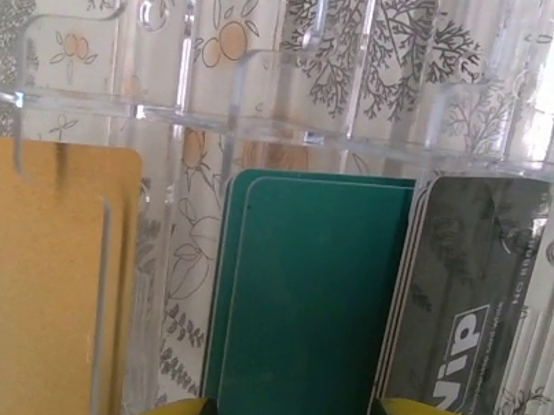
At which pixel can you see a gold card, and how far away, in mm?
[18,296], 100 mm

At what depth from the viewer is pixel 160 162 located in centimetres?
20.7

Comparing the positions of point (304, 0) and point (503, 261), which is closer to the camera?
point (503, 261)

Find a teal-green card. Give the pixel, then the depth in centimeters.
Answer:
[300, 351], 9.7 centimeters

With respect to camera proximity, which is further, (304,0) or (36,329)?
(304,0)

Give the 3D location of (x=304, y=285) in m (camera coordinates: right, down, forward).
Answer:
(0.005, 0.014, 0.094)

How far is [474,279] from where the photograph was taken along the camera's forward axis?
0.109m

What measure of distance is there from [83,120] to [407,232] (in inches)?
7.20

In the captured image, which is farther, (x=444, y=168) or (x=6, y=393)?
(x=444, y=168)

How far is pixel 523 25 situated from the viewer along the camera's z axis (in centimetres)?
12.8

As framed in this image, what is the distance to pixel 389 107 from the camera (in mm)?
149

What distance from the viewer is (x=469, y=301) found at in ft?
0.362

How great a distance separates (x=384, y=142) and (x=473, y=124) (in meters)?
0.025

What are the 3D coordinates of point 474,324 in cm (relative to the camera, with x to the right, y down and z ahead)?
(4.3, 2.6, 11.5)

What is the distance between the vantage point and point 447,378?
0.112 metres

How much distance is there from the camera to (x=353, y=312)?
9.9cm

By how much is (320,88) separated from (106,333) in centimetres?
9.4

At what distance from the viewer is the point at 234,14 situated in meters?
0.180

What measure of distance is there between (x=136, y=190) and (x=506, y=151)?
0.291 feet

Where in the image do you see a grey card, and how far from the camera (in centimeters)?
[465, 309], 11.0 centimeters
